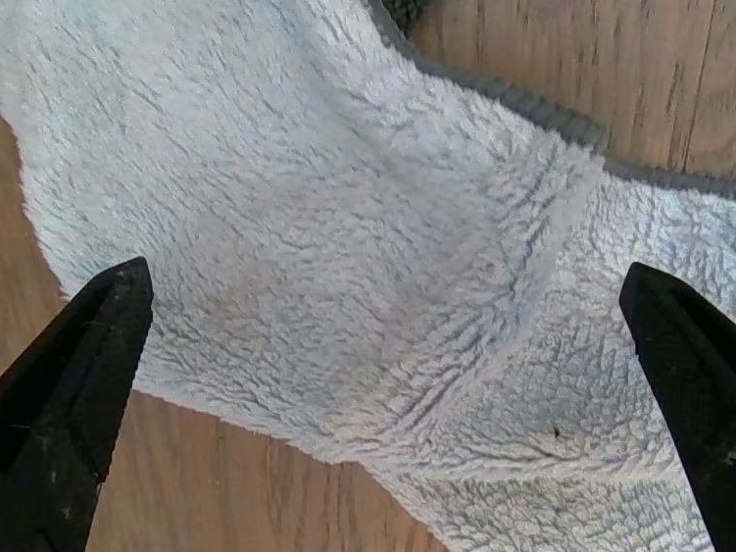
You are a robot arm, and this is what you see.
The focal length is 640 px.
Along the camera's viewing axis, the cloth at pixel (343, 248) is 12.1 centimeters out.
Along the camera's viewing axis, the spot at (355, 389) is 13.0 centimeters out.
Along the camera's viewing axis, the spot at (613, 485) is 13.5 centimeters out.
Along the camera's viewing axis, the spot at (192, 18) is 12.0 centimeters out.
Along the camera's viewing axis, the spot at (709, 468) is 8.8 centimeters out.
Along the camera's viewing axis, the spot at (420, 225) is 11.8 centimeters out.
